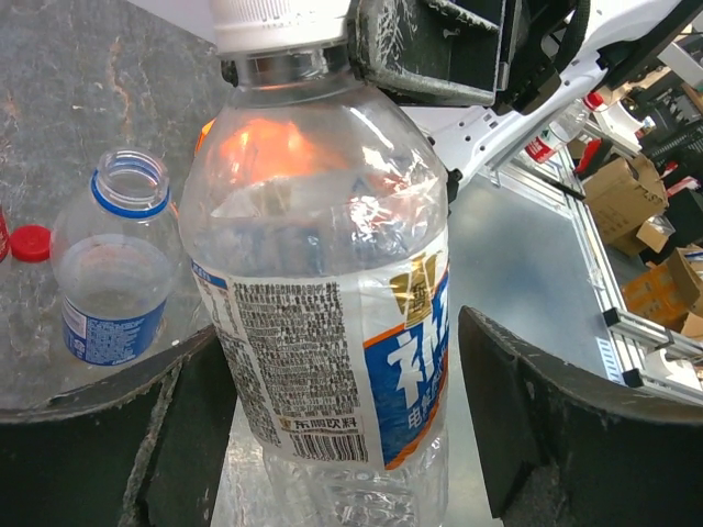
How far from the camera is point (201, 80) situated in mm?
575

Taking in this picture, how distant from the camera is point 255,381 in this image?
4.08 inches

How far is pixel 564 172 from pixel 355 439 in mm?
1057

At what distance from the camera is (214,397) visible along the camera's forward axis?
0.114 m

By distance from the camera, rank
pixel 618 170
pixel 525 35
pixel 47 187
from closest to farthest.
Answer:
pixel 525 35
pixel 47 187
pixel 618 170

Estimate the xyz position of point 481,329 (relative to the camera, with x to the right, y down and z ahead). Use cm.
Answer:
(3.7, 1.9, 12.8)

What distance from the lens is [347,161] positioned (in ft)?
0.295

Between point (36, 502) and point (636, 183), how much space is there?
9.893ft

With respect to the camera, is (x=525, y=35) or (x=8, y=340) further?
(x=8, y=340)

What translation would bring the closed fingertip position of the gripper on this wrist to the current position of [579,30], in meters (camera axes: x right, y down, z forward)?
(0.149, -0.175, 0.133)

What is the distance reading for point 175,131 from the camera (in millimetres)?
507

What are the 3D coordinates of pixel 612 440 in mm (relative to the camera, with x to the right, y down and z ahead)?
(38, 26, 63)

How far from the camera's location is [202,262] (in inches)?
3.67

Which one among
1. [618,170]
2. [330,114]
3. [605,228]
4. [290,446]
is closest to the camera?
[330,114]

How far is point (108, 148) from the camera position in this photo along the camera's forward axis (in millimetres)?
450

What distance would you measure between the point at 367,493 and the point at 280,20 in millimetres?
114

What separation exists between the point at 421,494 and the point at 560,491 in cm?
4.9

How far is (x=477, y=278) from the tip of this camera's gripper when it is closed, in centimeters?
51.8

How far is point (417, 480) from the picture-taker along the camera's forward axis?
117 millimetres

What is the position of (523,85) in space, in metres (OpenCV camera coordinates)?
(0.103, -0.112, 0.267)

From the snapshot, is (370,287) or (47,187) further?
(47,187)

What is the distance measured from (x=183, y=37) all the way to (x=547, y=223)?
70.3cm

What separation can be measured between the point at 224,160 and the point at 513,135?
42.6cm

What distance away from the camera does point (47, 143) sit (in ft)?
1.379

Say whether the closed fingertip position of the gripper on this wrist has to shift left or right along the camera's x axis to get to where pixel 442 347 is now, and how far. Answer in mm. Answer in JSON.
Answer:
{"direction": "right", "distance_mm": 24}

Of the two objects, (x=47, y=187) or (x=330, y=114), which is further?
(x=47, y=187)

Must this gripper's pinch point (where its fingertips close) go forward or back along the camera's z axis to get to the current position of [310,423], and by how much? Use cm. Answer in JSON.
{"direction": "back", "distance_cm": 4.4}
